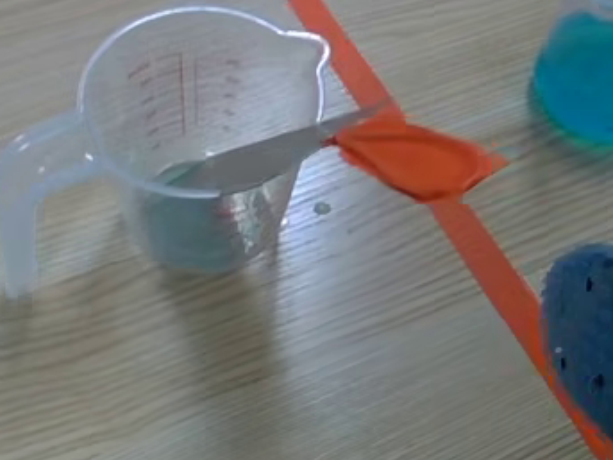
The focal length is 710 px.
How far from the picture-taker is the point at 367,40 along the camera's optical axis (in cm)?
41.0

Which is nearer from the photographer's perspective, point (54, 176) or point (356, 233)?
point (54, 176)

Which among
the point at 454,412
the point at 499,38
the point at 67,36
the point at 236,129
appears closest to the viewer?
the point at 454,412

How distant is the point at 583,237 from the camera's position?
0.359 metres

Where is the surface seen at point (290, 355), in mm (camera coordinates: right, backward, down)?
(-8, -309, 55)

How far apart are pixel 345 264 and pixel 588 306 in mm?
232

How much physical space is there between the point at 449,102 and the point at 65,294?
0.226m

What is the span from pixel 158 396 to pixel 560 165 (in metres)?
0.235

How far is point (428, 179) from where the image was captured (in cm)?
16.5

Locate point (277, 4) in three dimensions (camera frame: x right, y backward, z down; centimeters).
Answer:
(-1.8, -41.7, -13.2)

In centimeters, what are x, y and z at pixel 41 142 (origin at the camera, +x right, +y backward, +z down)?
(-9.9, -25.3, -3.3)

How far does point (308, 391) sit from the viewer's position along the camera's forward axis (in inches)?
11.87

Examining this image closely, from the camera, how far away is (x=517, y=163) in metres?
0.377

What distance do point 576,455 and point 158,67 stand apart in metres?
0.238

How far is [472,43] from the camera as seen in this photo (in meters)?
0.417

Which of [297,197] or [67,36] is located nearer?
[297,197]

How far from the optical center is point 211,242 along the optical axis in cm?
29.0

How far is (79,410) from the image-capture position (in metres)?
0.283

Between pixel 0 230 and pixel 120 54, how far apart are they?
0.309ft

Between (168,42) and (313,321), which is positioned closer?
(168,42)

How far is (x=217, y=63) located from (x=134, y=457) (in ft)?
0.552

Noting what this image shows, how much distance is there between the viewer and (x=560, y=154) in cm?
38.3

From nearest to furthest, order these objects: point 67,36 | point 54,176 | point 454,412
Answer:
point 54,176 → point 454,412 → point 67,36
